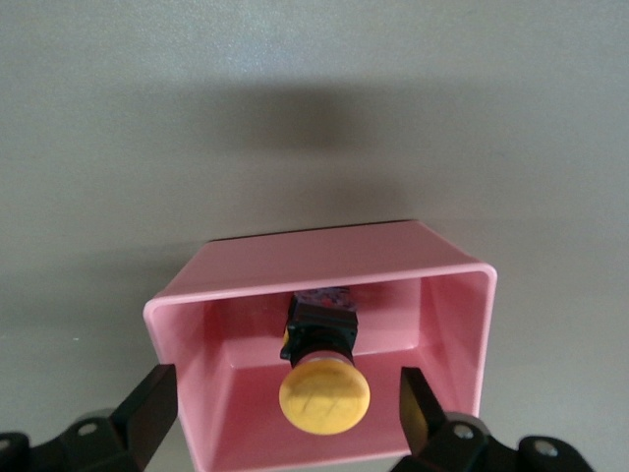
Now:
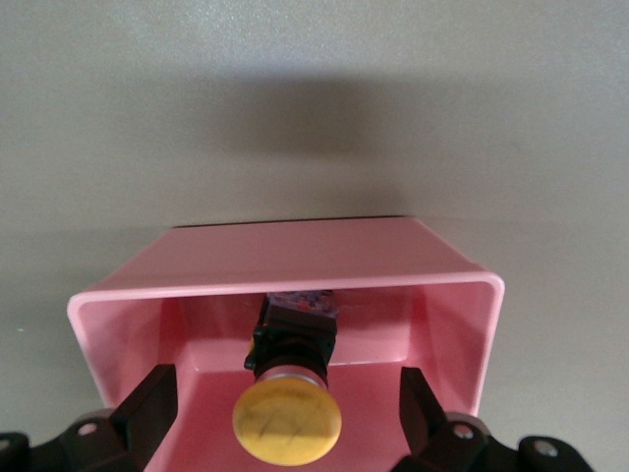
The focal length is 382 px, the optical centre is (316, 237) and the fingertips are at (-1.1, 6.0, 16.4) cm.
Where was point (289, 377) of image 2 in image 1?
[324, 359]
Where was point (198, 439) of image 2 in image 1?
[240, 424]
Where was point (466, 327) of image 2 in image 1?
[467, 315]
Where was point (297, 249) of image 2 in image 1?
[320, 253]
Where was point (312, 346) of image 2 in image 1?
[338, 335]
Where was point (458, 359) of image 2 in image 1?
[461, 344]
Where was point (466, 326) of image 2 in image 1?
[466, 314]
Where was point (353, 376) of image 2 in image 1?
[373, 363]
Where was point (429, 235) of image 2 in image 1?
[431, 234]
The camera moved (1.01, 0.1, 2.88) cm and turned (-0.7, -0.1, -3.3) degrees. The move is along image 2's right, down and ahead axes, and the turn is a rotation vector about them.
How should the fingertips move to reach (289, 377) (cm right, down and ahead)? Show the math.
In image 1: (324, 359)
Lens distortion: small
Without the rotation = (324, 359) rotated by (0.7, 0.1, 3.3) degrees = (318, 354)
Disparity in x = 318 − 289 = 29 px
Pixels from centre = 318 − 316 = 2 px
Depth = (focal length × move right − pixels from centre × move ahead) / disparity = (382 × 1.01 − 2 × 2.88) / 29 = (385.82 − 5.76) / 29 = 380.06 / 29 = 13.1 cm
Right of the camera = (x − centre x) × depth / focal length = (289 − 316) × 13.1 / 382 = -0.9 cm
Down from the camera = (y − centre y) × depth / focal length = (377 − 237) × 13.1 / 382 = 4.8 cm
Offset = (right, down, depth) − fingertips = (-0.9, 4.8, 13.1) − (-1.1, 6.0, 16.4) = (0.2, -1.2, -3.3) cm
Between the fingers? maybe
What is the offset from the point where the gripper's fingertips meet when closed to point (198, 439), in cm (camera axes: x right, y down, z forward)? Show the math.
In image 1: (240, 424)
Lens distortion: small
Without the rotation = (240, 424) rotated by (0.7, 0.1, 3.3) degrees = (231, 414)
Disparity in x = 231 − 198 = 33 px
Pixels from centre = 231 − 316 = -85 px
Depth = (focal length × move right − pixels from centre × move ahead) / disparity = (382 × 1.01 − (-85) × 2.88) / 33 = (385.82 − (-244.8)) / 33 = 630.62 / 33 = 19.1 cm
Right of the camera = (x − centre x) × depth / focal length = (198 − 316) × 19.1 / 382 = -5.9 cm
Down from the camera = (y − centre y) × depth / focal length = (439 − 237) × 19.1 / 382 = 10.1 cm
Offset = (right, down, depth) − fingertips = (-5.9, 10.1, 19.1) − (-1.1, 6.0, 16.4) = (-4.8, 4.1, 2.7) cm
Between the fingers? no
